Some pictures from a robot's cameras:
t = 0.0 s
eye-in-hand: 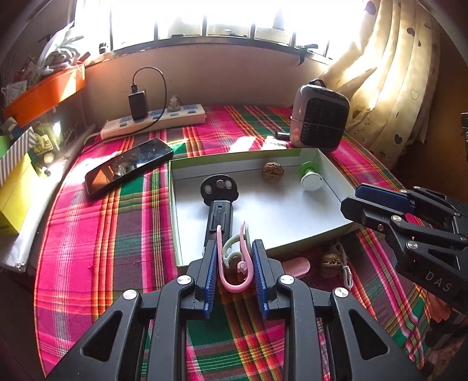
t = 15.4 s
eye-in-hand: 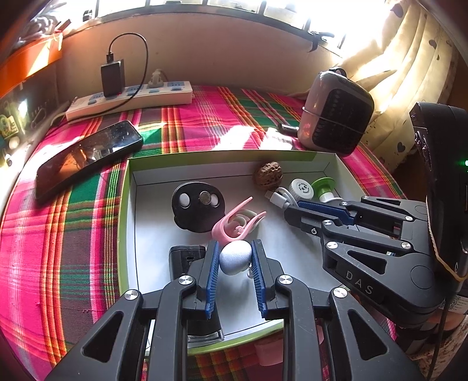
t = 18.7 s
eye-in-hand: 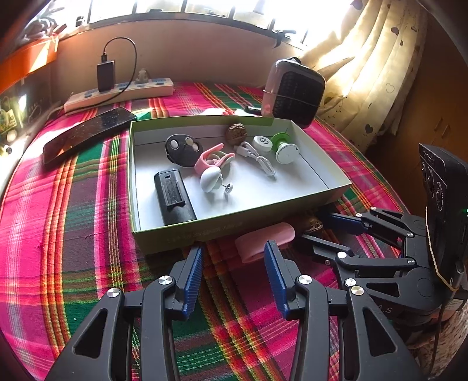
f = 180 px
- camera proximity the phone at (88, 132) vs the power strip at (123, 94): the phone
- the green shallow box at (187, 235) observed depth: 122 millimetres
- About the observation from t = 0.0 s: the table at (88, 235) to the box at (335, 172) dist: 370 millimetres
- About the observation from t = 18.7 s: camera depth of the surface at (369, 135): 694 millimetres
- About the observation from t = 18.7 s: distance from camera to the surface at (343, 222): 161 millimetres
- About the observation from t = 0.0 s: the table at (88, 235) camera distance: 177 millimetres
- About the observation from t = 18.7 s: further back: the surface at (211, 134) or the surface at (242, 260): the surface at (211, 134)
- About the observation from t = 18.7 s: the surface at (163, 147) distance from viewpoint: 204 millimetres
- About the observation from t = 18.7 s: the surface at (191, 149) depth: 189 millimetres
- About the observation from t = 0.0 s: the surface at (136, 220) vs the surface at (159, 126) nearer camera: the surface at (136, 220)
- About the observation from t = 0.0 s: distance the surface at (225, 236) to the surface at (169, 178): 96 millimetres
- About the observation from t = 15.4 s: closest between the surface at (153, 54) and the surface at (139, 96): the surface at (139, 96)
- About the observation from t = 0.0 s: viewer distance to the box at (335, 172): 250 millimetres
